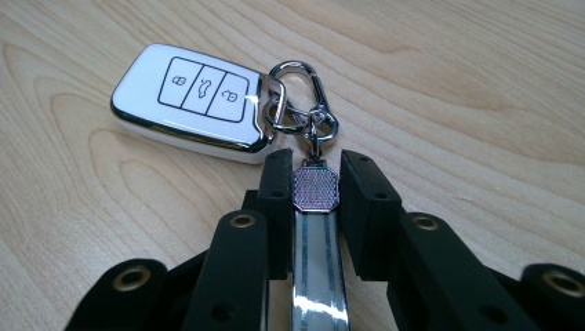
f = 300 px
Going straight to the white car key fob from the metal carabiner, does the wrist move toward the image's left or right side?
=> left
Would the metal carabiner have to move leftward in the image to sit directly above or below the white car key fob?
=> yes
